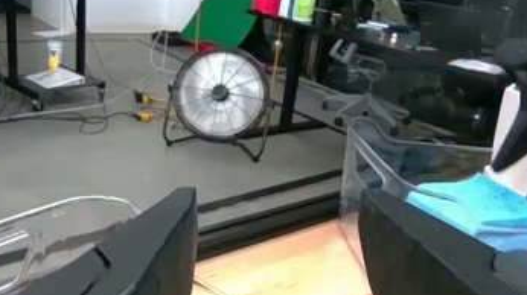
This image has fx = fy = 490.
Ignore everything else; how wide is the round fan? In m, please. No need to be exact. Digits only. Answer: 0.5
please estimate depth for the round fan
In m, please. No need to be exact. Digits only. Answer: 2.4
